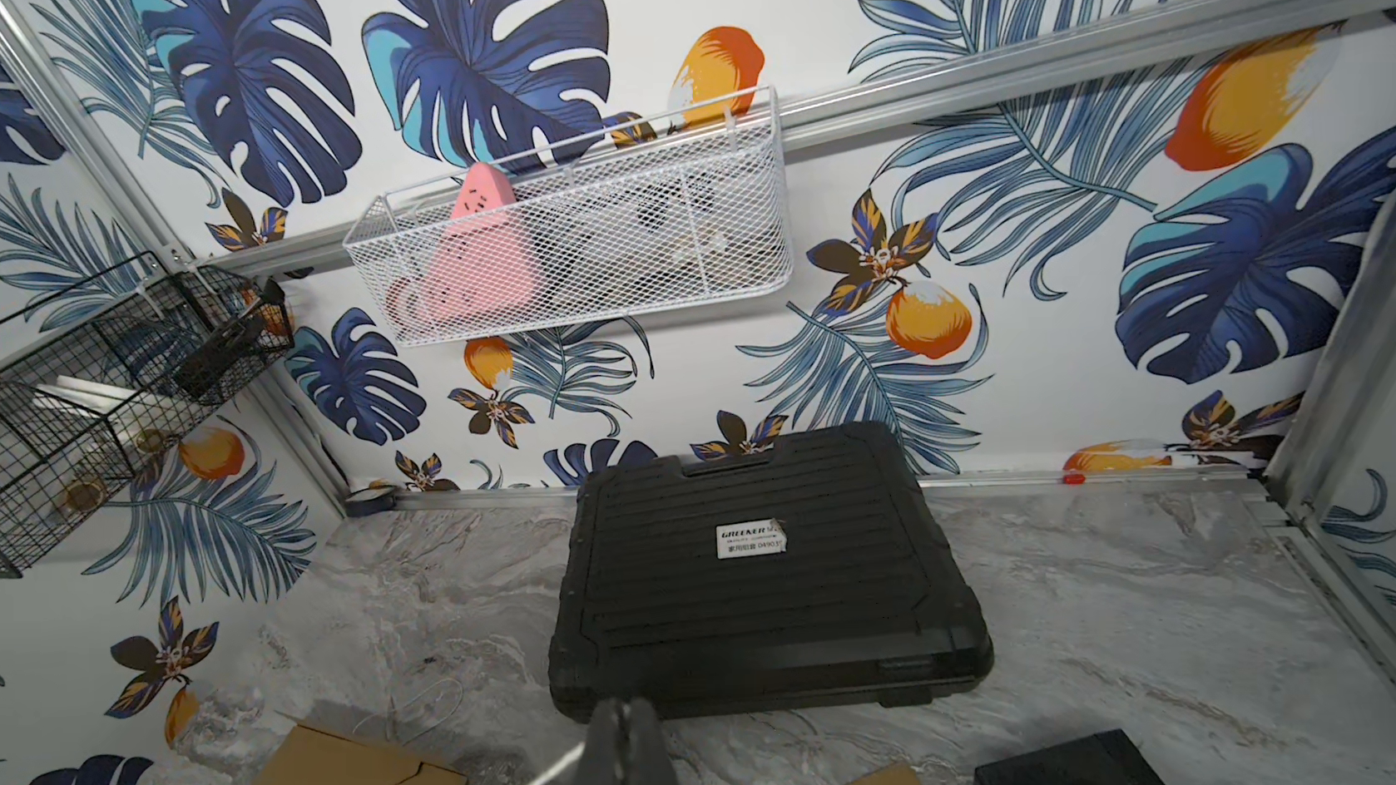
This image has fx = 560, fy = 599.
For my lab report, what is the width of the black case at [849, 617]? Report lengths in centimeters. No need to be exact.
Approximately 26 cm
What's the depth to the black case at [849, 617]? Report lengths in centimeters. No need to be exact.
Approximately 47 cm
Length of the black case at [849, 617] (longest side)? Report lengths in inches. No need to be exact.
Approximately 14 in
